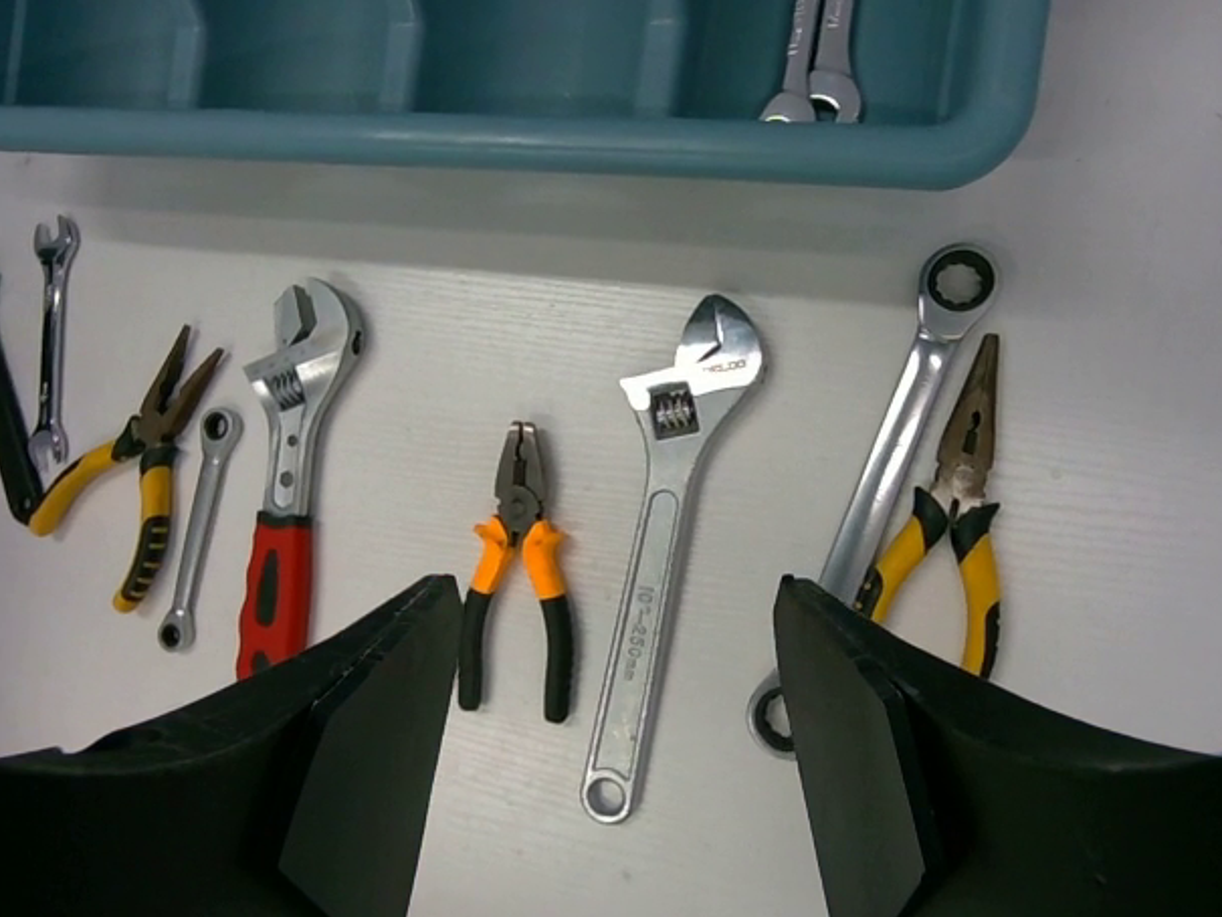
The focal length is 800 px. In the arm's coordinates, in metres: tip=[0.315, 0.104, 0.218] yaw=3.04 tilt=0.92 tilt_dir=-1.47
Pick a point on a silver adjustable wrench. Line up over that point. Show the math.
Silver adjustable wrench: pixel (673, 528)
Spot straight below the gripper: (746, 546)
Error right in the picture ≈ -0.032 m
Error up in the picture ≈ 0.008 m
Picture right, in the arm's axes = (cos(yaw), sin(yaw)) = (cos(3.04), sin(3.04)) = (-0.995, 0.101)
Picture up, in the arm's axes = (-sin(yaw), cos(yaw)) = (-0.101, -0.995)
Move = error right × picture right + error up × picture up = -0.032 × (-0.995, 0.101) + 0.008 × (-0.101, -0.995) = (0.031, -0.011) m
New position = tip + move = (0.315, 0.104) + (0.031, -0.011) = (0.346, 0.093) m
Length of the move = √(0.031² + (-0.011)²) = 0.033 m
Lined up to begin with (within 0.02 m)? 0.033 ≥ 0.02, so no
